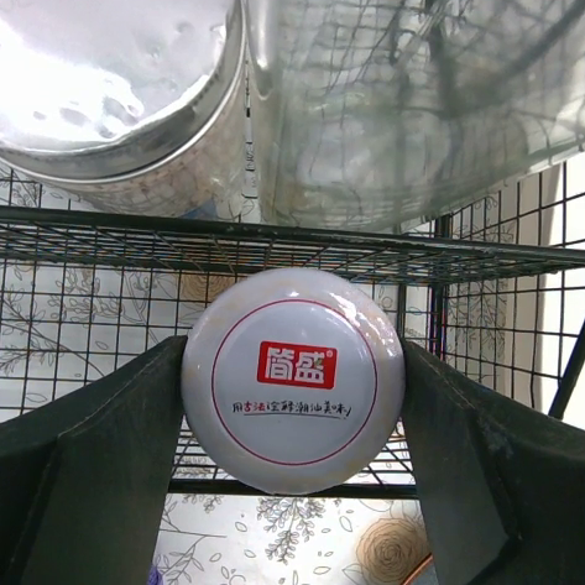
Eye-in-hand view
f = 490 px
- In terms of the image's left and right, which way does the silver-lidded jar at pixel (104, 93) go to reach the white-lidded jar at pixel (294, 374)? Return JSON.
- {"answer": "right"}
- The white-lidded jar at pixel (294, 374) stays put; to reach it, must the silver-lidded jar at pixel (104, 93) move farther from the camera or closer to it? Return JSON.
- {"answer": "farther"}
- In the displayed image, does the white-lidded jar at pixel (294, 374) lie down or up relative to the silver-lidded jar at pixel (104, 93)? Return JSON.
- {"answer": "down"}
